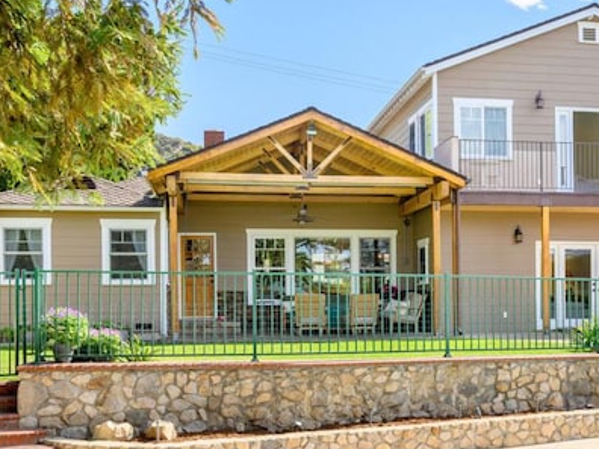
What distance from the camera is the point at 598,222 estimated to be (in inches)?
775

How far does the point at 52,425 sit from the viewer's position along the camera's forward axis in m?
10.5

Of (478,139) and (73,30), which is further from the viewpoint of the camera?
(478,139)

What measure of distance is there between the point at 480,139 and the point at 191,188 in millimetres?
6402

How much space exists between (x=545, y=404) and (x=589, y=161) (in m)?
9.68

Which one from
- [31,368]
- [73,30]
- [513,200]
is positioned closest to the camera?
[73,30]

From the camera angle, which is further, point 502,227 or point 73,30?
point 502,227

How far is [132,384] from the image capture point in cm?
1080

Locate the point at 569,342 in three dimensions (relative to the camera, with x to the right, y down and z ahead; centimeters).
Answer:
(450, 197, 1418)

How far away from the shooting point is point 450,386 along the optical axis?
11.9 m

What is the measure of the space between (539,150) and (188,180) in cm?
801

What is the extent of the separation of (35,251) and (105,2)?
39.4 feet

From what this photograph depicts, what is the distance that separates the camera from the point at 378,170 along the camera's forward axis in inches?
708

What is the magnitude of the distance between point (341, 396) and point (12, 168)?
16.5 feet

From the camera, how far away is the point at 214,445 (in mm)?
10146

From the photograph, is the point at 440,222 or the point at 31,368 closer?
the point at 31,368

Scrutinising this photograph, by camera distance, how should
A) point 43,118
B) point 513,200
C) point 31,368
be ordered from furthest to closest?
1. point 513,200
2. point 31,368
3. point 43,118

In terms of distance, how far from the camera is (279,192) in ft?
63.5

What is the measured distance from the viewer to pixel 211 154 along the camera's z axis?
15923mm

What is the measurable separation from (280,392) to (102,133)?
410 centimetres

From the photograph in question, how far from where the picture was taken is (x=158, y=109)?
27.2 feet

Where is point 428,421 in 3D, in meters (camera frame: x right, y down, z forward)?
(1.76, 2.67, 11.70)

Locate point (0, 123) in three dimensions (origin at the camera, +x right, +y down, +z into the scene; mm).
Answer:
(-2582, -880, 7605)
